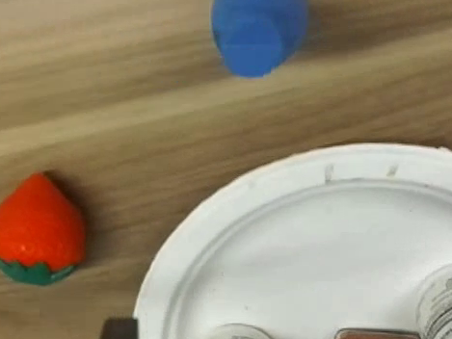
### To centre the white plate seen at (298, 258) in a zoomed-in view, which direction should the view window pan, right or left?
Right.

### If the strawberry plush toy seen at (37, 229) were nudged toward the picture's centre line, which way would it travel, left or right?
Right.

